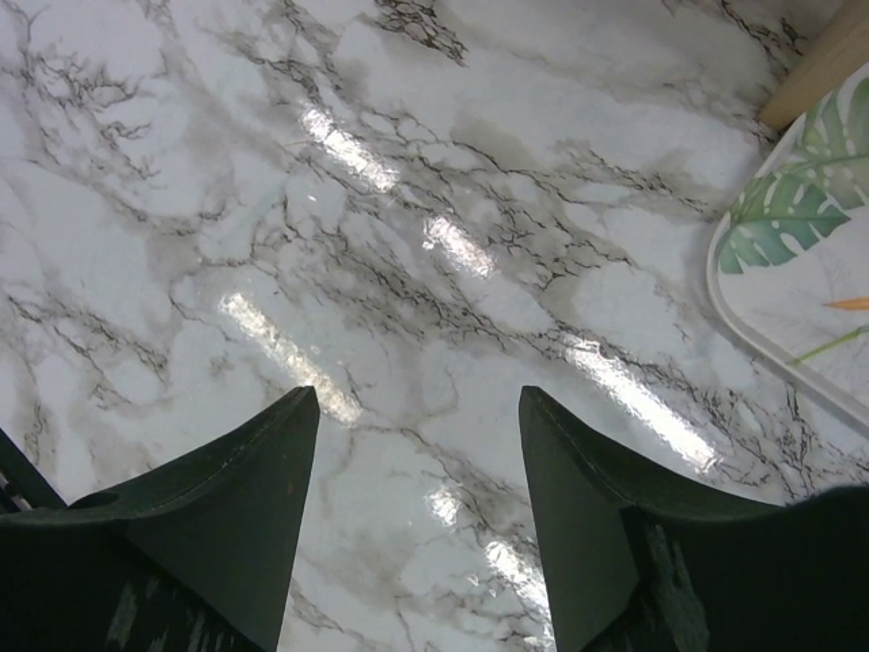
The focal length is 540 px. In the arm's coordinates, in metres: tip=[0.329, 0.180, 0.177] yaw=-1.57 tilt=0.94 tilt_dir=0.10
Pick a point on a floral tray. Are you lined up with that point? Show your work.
Floral tray: at (789, 251)
Going straight down, the gripper lands at: (466, 380)
Error right in the picture ≈ 0.175 m
Error up in the picture ≈ 0.066 m
Picture right, in the arm's axes = (cos(yaw), sin(yaw)) = (cos(-1.57), sin(-1.57)) = (0.001, -1.000)
Picture up, in the arm's axes = (-sin(yaw), cos(yaw)) = (1.000, 0.001)
Move = error right × picture right + error up × picture up = 0.175 × (0.001, -1.000) + 0.066 × (1.000, 0.001) = (0.066, -0.175) m
New position = tip + move = (0.329, 0.180) + (0.066, -0.175) = (0.395, 0.005) m
Length of the move = √(0.066² + (-0.175)²) = 0.187 m
Lined up (within 0.02 m)? 0.187 ≥ 0.02, so no
